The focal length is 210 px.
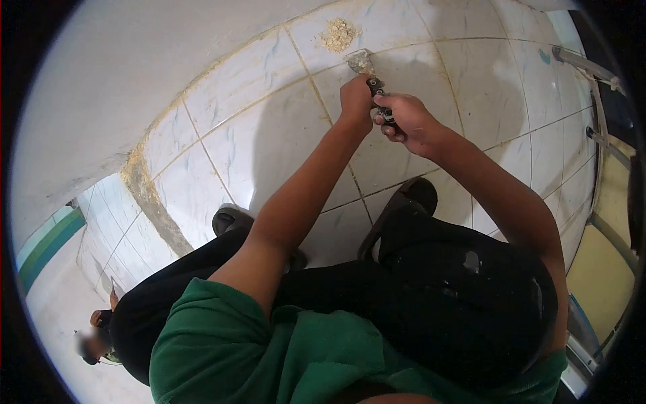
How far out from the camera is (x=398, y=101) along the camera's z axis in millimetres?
230

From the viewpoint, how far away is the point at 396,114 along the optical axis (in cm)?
23.5

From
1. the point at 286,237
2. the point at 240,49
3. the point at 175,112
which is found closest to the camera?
the point at 286,237

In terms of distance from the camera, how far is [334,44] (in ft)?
1.075

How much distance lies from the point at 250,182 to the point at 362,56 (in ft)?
1.217

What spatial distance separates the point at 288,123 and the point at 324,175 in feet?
0.615

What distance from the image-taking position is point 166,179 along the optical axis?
0.458 meters

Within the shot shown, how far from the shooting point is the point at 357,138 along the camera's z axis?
30.8 cm

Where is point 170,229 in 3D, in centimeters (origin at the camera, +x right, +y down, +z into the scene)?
(-50.7, 8.6, 52.3)

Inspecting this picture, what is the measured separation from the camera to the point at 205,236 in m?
0.533

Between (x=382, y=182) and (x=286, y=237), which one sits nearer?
(x=286, y=237)

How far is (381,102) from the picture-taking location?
0.263 metres

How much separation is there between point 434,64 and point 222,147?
0.523m

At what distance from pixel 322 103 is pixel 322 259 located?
38.8 cm

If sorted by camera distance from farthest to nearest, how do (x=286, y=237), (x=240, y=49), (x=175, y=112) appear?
(x=175, y=112)
(x=240, y=49)
(x=286, y=237)

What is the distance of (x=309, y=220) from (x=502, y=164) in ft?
1.830

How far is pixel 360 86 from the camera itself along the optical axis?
0.278m

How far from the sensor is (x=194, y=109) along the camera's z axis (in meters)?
0.382

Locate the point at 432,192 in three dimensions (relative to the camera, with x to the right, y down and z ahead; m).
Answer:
(0.250, -0.025, 0.449)

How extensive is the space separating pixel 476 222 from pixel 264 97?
0.667 m

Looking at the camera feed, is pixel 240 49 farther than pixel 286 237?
Yes

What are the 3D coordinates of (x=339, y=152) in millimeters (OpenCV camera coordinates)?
(18, -73, 296)
